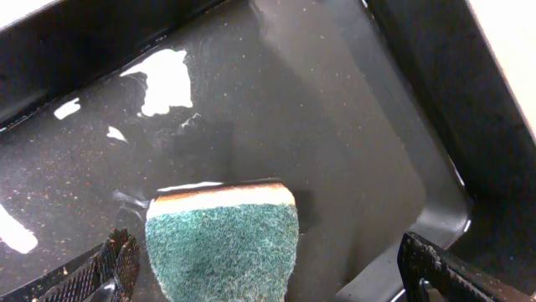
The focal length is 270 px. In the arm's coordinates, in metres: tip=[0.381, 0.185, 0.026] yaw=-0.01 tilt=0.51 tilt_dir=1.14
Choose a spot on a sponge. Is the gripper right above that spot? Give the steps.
Sponge: at (222, 230)
Spot straight below the gripper: (262, 244)
Offset right in the image ≈ -0.014 m
Offset up in the image ≈ 0.006 m
Image right, in the arm's axes = (cos(yaw), sin(yaw)) = (cos(-0.01), sin(-0.01)) = (1.000, -0.010)
Image up, in the arm's axes = (-sin(yaw), cos(yaw)) = (0.010, 1.000)
Move = offset right · image right + offset up · image up = -0.014 · (1.000, -0.010) + 0.006 · (0.010, 1.000) = (-0.014, 0.006) m
New position = tip + move = (0.381, 0.185) + (-0.014, 0.006) = (0.367, 0.191) m
Length of the move = √((-0.014)² + 0.006²) = 0.015 m
Lined up (within 0.02 m)? 0.015 < 0.02, so yes
